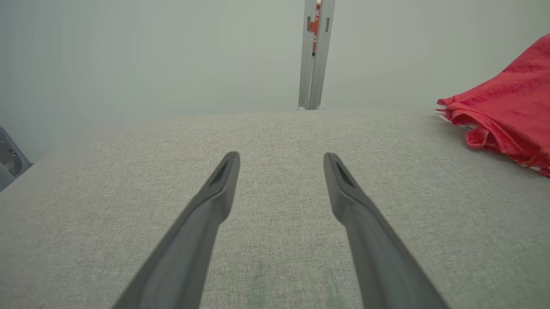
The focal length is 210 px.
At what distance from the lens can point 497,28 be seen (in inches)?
24.40

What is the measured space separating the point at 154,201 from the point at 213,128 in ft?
0.493

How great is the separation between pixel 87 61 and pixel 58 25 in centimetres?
10.3

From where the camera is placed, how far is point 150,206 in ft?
0.657

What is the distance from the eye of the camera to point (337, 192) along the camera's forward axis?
8.2 cm

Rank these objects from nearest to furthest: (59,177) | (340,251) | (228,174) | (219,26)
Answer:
1. (228,174)
2. (340,251)
3. (59,177)
4. (219,26)

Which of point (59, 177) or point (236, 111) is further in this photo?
point (236, 111)

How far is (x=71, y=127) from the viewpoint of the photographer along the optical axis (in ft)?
2.168

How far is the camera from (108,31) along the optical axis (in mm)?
528

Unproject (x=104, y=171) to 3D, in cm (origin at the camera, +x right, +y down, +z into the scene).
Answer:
(-20.5, 2.8, 24.6)

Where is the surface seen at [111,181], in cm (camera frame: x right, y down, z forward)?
(-18.4, 3.8, 23.1)

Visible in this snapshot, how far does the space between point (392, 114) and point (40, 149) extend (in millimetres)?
1081

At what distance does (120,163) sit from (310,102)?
580 millimetres

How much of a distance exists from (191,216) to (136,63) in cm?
67.7

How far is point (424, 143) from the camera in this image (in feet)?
0.937

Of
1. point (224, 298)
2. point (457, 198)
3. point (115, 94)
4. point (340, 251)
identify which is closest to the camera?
point (224, 298)

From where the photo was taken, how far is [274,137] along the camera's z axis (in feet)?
0.977

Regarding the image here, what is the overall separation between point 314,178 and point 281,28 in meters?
0.499

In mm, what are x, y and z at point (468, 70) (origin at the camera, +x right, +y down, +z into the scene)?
(670, -268, 693)

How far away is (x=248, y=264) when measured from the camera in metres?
0.156

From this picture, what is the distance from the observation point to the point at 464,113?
27.7 cm

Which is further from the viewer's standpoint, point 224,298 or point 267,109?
point 267,109

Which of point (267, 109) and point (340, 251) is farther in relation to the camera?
point (267, 109)
